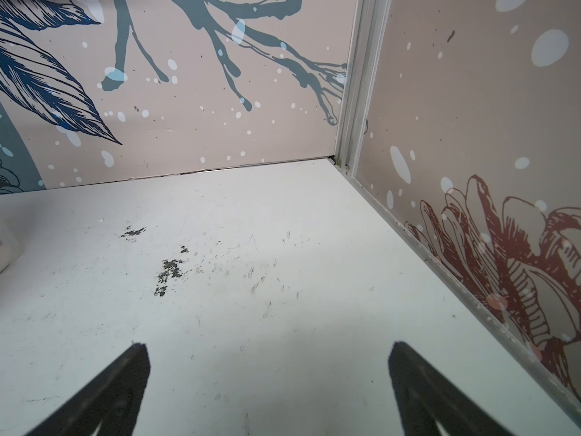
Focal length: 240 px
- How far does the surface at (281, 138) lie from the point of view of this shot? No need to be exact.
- About 0.49 metres.
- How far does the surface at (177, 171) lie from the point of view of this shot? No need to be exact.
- About 0.46 metres.
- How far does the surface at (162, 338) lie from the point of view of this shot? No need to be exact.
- About 0.20 metres.
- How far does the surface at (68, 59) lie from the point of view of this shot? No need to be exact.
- About 0.33 metres.
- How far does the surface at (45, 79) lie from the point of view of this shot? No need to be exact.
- About 0.33 metres.
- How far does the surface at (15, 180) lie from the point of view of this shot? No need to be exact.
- About 0.38 metres.
